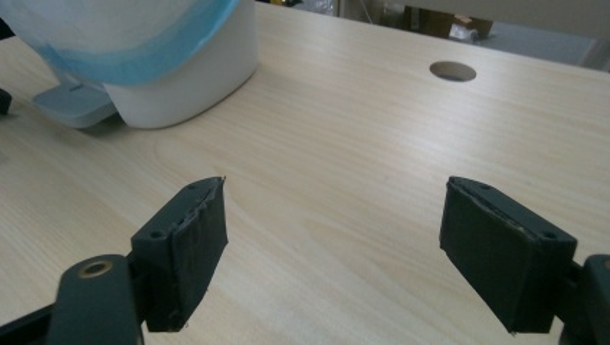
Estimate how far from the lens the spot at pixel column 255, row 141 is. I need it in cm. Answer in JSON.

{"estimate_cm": 26.6}

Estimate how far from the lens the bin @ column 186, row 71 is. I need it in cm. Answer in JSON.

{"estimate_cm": 25.6}

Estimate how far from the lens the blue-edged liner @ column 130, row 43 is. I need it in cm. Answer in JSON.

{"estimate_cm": 21.1}

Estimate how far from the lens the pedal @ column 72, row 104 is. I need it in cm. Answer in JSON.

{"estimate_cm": 25.7}

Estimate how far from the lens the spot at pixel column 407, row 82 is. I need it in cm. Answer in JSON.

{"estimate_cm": 33.0}

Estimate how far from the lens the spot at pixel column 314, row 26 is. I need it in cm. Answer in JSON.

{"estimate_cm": 44.3}

